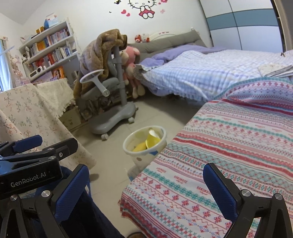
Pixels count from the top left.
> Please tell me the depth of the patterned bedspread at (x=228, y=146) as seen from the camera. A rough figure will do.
Roughly 29 centimeters
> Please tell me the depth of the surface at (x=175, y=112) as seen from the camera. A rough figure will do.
Roughly 123 centimeters
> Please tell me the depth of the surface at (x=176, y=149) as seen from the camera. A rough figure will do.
Roughly 37 centimeters
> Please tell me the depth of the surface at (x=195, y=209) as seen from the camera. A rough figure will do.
Roughly 19 centimeters
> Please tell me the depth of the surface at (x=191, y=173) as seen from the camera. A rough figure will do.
Roughly 27 centimeters
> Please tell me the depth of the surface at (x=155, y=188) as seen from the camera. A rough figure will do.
Roughly 27 centimeters
